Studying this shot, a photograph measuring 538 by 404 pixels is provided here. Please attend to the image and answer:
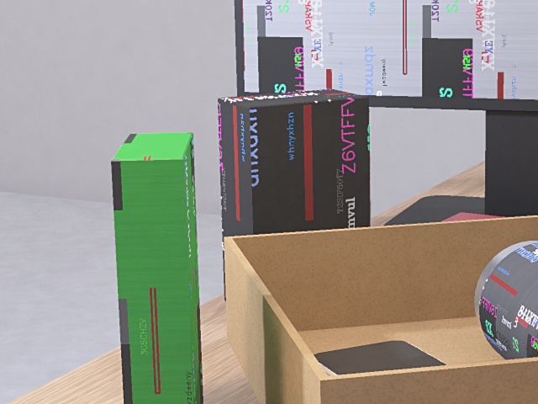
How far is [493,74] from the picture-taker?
1.19 m

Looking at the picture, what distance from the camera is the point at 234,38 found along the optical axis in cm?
419.6

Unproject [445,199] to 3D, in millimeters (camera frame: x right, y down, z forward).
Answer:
(182, -2, 1298)

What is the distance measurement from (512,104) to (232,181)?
356 mm

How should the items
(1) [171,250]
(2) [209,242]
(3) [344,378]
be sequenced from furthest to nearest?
1. (2) [209,242]
2. (1) [171,250]
3. (3) [344,378]

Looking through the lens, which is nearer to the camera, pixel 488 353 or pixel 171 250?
pixel 171 250

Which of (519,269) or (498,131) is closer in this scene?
(519,269)

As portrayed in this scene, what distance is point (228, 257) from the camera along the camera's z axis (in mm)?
870

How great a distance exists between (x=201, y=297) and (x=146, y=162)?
274.5 centimetres

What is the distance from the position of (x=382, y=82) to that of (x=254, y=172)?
350mm

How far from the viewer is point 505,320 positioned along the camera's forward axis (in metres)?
0.76

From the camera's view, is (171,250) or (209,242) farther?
(209,242)

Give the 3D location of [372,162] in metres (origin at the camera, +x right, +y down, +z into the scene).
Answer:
(0.331, -0.125, 4.018)

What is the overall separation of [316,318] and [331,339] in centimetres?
2.6

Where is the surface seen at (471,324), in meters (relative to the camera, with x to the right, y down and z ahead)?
(0.146, 0.088, 0.910)

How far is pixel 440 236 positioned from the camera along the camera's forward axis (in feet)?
2.99

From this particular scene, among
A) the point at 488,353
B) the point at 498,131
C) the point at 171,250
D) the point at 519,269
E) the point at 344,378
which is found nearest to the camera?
the point at 344,378

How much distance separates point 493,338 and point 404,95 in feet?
1.56

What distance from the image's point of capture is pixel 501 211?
48.07 inches

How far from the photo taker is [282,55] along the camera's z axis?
4.155 feet

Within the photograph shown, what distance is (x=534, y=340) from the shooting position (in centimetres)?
71.7

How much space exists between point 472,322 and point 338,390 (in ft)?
1.10

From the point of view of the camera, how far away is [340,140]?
3.088 ft
